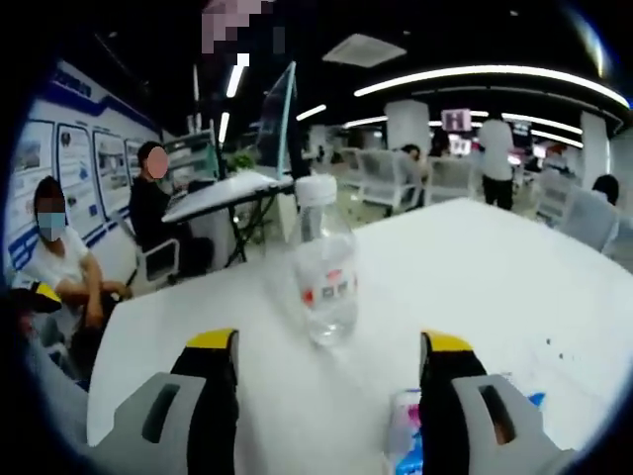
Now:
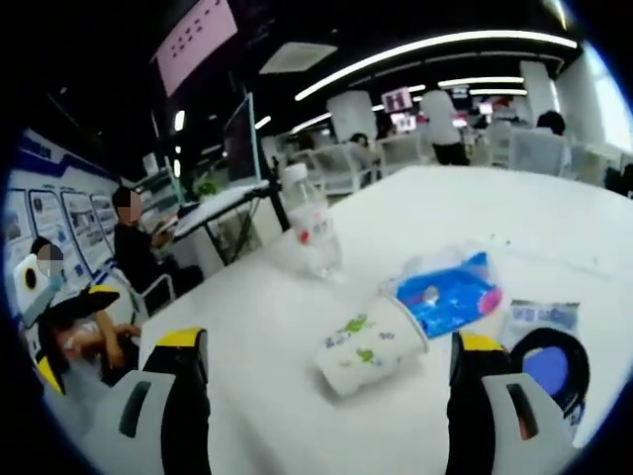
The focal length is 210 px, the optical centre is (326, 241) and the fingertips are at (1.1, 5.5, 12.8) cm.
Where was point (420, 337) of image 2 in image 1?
out of view
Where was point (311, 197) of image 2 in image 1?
[332, 232]
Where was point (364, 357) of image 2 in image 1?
out of view
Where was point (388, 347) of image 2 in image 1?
out of view
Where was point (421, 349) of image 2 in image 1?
out of view
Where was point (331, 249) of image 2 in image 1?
[343, 315]
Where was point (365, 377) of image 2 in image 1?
out of view
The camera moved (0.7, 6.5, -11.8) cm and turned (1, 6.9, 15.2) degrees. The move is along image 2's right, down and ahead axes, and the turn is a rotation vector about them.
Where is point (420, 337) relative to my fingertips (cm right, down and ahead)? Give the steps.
In image 1: out of view, so can't triangulate
Depth ≈ 13.9 cm
Right of the camera ≈ 7.3 cm
Down from the camera ≈ 7.5 cm
Offset = (right, down, depth) − fingertips = (7.3, 7.5, 13.9) − (1.1, 5.5, 12.8) = (6.2, 2.0, 1.1) cm
Between the fingers? no
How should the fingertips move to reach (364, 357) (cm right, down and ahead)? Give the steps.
In image 1: out of view, so can't triangulate
Depth ≈ 13.7 cm
Right of the camera ≈ 2.8 cm
Down from the camera ≈ 8.7 cm
Offset = (right, down, depth) − fingertips = (2.8, 8.7, 13.7) − (1.1, 5.5, 12.8) = (1.7, 3.2, 0.9) cm
Between the fingers? no
